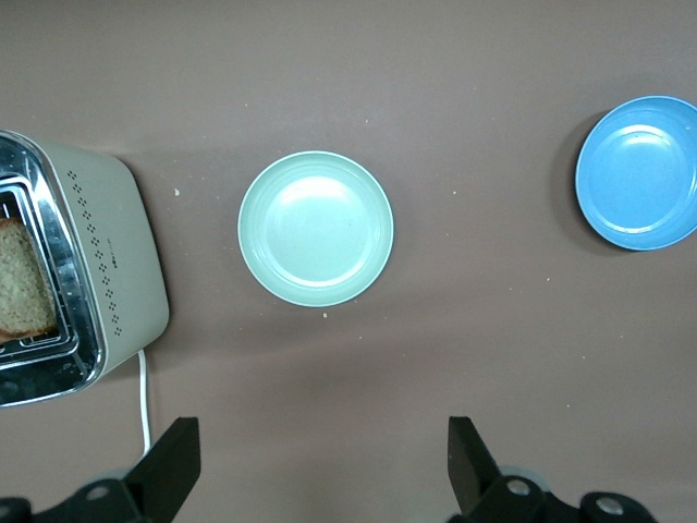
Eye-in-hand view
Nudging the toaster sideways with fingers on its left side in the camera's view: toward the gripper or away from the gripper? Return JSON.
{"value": "toward the gripper"}
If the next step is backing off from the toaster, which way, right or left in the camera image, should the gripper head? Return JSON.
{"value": "right"}
